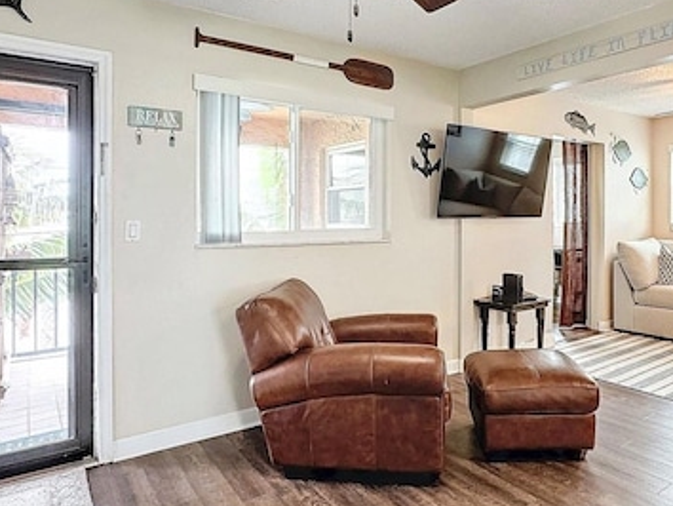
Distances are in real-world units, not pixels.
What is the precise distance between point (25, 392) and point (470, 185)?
327cm

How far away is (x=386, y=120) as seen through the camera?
157 inches

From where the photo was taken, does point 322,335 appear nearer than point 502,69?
Yes

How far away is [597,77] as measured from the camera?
3.14m

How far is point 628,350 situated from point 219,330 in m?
3.86

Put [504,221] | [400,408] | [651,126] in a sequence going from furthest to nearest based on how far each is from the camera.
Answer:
[651,126], [504,221], [400,408]

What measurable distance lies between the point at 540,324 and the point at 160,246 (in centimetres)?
311

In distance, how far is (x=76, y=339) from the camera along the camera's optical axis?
127 inches

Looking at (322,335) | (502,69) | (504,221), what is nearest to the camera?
(322,335)

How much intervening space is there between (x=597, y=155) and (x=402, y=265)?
3.09m

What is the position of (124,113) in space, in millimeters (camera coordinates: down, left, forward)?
(-803, 1165, 3144)

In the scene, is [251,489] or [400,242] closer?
[251,489]

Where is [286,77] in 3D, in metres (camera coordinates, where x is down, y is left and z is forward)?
(-1.20, 0.32, 3.57)

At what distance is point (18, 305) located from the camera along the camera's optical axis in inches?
126

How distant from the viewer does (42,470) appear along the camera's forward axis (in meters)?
3.15

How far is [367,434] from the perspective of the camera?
2.66 m

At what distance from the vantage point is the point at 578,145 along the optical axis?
5626 mm

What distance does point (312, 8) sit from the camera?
3120 millimetres

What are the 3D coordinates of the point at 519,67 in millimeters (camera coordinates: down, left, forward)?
(-1393, -1383, 3664)

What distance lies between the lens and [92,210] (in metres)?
3.18

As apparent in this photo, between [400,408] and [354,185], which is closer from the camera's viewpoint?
[400,408]

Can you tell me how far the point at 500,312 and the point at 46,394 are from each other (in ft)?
11.4

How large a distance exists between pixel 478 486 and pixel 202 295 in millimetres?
1939
